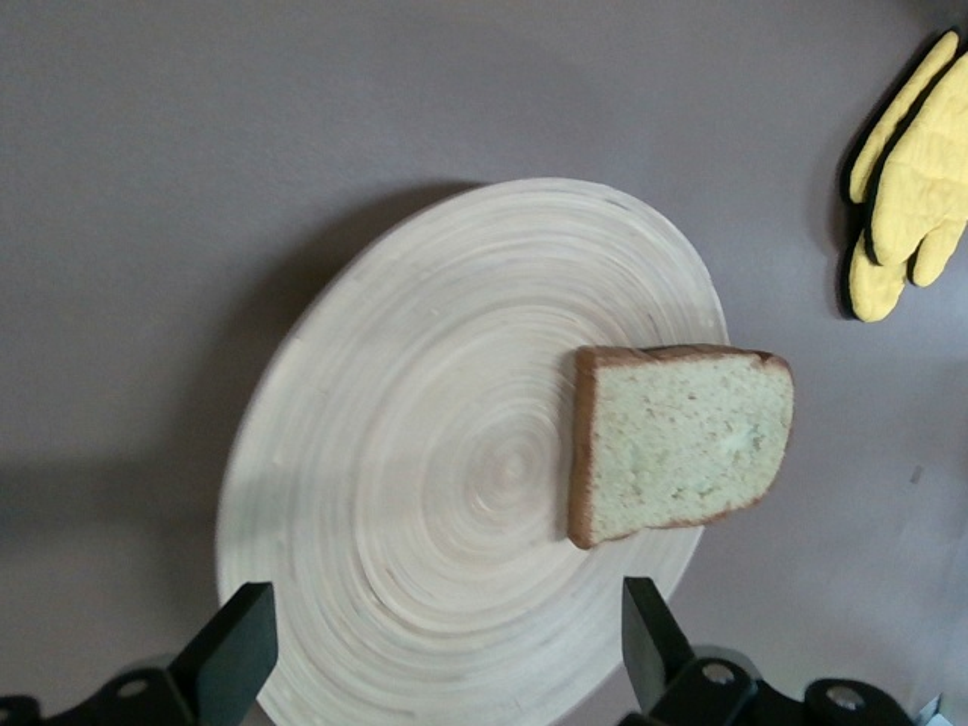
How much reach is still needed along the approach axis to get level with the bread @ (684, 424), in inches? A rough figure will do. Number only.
7

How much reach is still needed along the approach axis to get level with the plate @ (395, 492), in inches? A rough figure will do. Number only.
4

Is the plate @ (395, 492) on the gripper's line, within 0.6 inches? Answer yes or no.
No.

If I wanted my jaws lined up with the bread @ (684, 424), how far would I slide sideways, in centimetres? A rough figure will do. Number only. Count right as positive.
12

